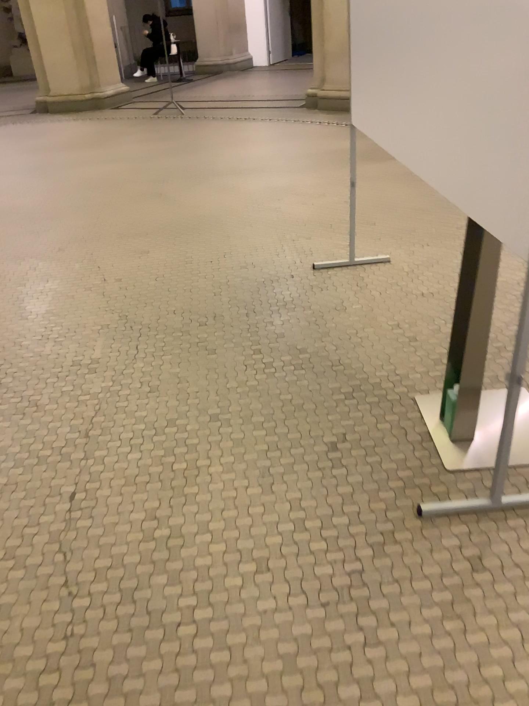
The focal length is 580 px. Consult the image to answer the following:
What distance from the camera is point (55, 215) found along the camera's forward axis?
4438mm

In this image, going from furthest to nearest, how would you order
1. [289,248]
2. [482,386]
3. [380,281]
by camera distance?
[289,248]
[380,281]
[482,386]

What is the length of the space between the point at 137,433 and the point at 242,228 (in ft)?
6.93

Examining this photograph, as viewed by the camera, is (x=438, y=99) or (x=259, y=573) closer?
(x=259, y=573)

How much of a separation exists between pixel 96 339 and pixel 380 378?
1322mm

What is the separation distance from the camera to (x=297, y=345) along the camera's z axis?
253 cm

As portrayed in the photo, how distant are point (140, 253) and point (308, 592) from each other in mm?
2601

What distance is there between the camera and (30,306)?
10.2 ft

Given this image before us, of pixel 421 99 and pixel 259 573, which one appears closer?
pixel 259 573

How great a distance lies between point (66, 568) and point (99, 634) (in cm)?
25

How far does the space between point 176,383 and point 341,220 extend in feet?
6.77

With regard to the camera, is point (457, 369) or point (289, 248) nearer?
point (457, 369)

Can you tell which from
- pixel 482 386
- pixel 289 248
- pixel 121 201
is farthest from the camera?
pixel 121 201

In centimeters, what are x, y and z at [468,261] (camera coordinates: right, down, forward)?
(59, -24, 168)

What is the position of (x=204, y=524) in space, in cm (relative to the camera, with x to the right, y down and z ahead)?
(-17, 52, 170)

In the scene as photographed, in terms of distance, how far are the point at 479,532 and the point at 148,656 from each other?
3.02ft

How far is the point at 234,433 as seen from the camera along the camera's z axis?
2047mm

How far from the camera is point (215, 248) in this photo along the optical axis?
142 inches

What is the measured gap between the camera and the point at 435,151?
70.3 inches

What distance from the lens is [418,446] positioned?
1919 millimetres

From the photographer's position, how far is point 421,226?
367 cm

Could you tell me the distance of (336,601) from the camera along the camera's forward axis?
145cm

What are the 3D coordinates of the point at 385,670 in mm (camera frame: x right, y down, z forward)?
(271, 719, 1295)
